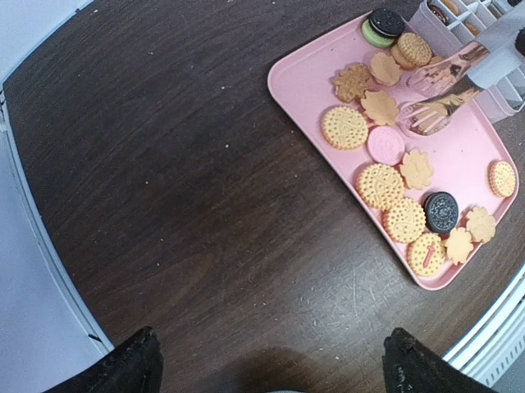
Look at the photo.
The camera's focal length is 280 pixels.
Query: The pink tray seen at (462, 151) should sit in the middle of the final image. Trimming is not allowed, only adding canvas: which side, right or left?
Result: right
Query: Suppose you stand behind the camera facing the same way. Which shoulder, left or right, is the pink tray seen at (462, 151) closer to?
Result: right
